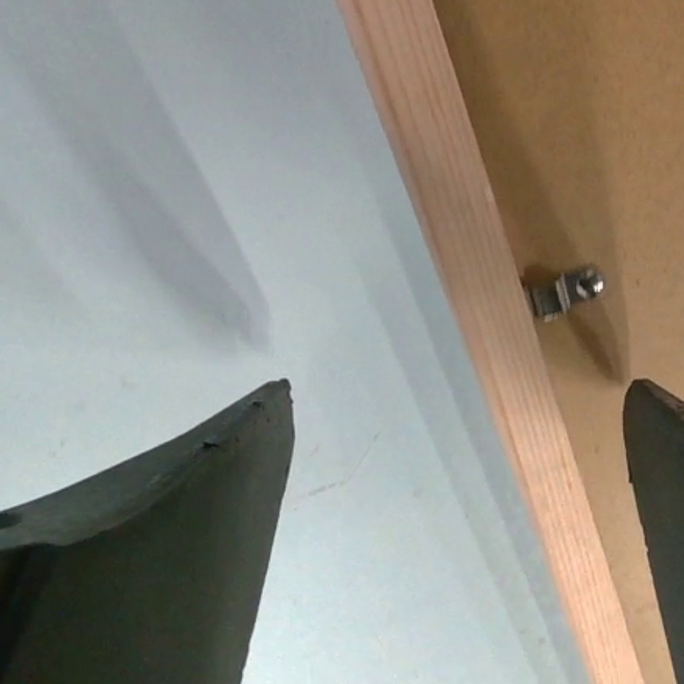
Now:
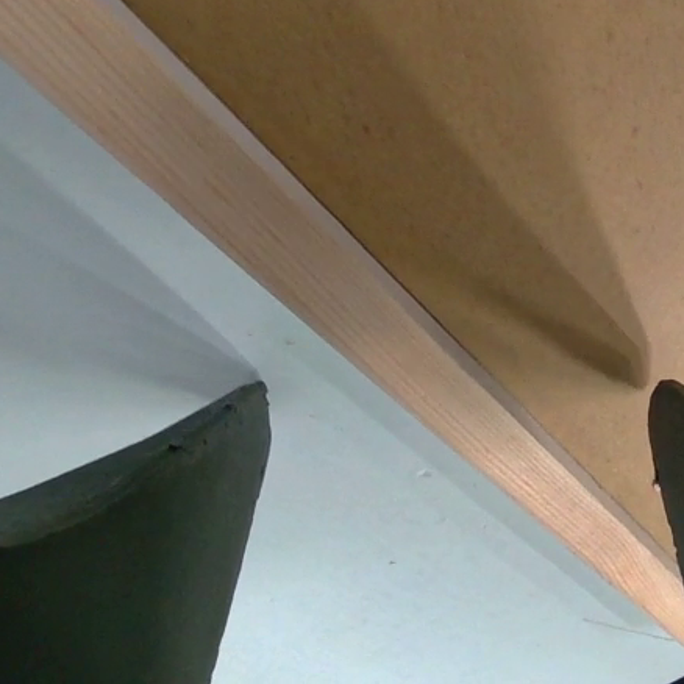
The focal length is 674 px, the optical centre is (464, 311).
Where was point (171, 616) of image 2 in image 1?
on the gripper
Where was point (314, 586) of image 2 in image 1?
out of view
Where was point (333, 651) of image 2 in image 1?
out of view
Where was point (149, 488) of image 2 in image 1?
on the gripper
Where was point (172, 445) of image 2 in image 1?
on the gripper
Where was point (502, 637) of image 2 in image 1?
out of view
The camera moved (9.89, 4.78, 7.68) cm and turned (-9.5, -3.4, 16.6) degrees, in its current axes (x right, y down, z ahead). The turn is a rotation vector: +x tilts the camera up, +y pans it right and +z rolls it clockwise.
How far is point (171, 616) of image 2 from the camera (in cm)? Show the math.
Same point in image 1: it moves with the camera, so can't triangulate
Depth ~ 9.9 cm
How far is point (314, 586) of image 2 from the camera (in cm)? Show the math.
Same point in image 1: out of view, so can't triangulate
Depth ~ 19.4 cm
